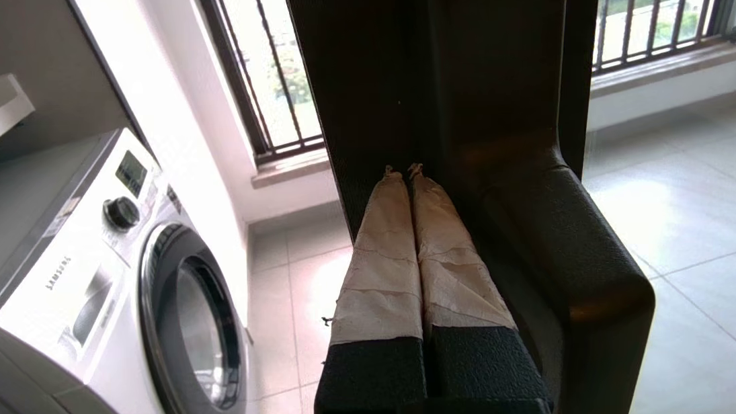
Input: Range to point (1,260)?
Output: 58 cm
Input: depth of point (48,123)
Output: 105 cm
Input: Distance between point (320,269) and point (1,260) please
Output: 116 cm
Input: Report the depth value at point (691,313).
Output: 124 cm
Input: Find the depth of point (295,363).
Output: 136 cm
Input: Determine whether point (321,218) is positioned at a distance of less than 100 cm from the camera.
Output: no
